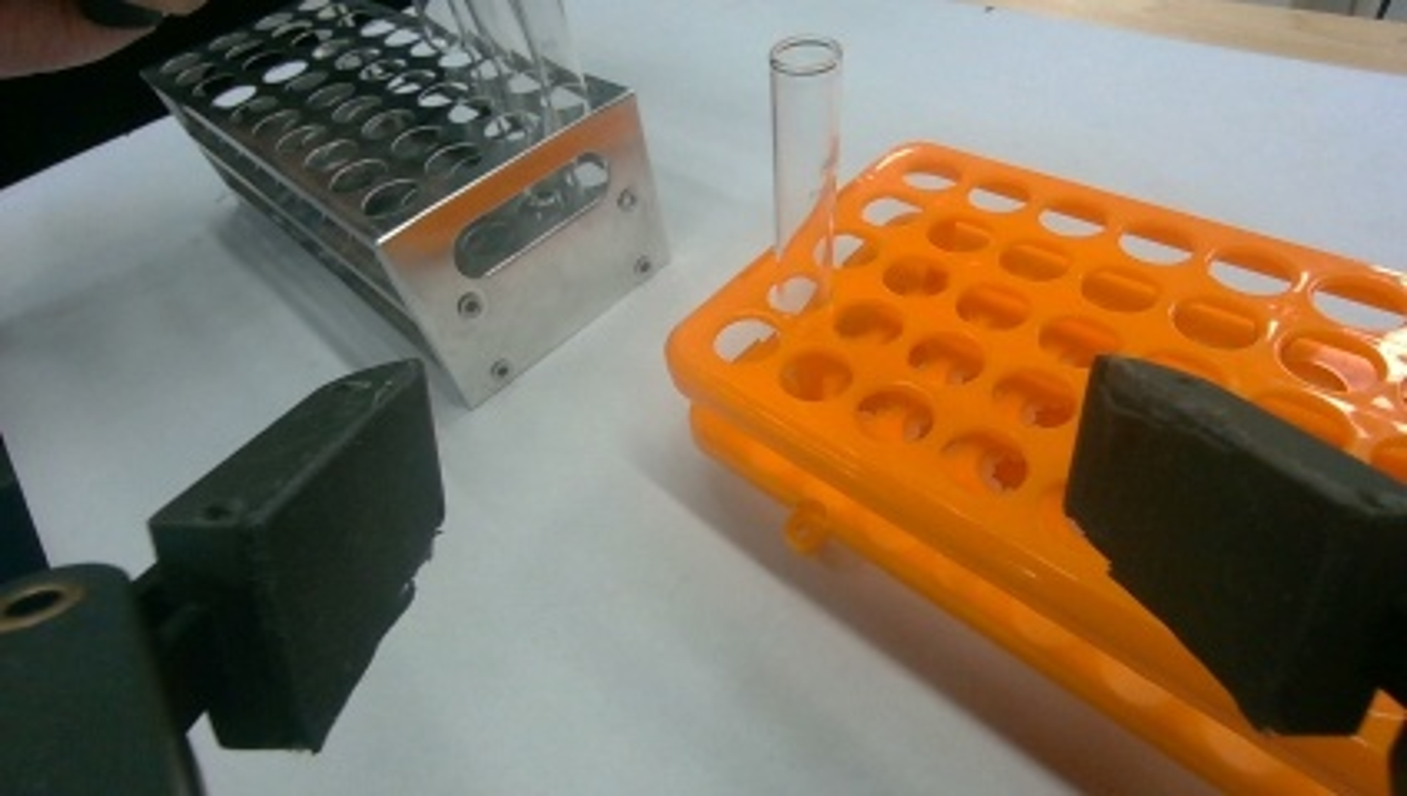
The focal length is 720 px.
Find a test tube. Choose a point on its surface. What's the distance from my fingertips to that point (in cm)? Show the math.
Where the fingertips would meet: pixel (759, 453), depth ≈ 11.2 cm
Test tube: pixel (804, 58), depth ≈ 14.8 cm
Forward = object depth - fingertip depth = 14.8 - 11.2 = 3.6 cm
Right of the fingertips ≈ 1.2 cm
Down from the fingertips ≈ -7.9 cm
Distance = sqrt(forward^2 + right^2 + down^2) = sqrt(3.6^2 + 1.2^2 + (-7.9)^2) = 8.8 cm
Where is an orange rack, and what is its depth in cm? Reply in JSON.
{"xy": [887, 396], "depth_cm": 17.2}
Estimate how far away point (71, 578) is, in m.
0.062
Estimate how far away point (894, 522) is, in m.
0.158
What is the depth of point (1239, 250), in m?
0.184
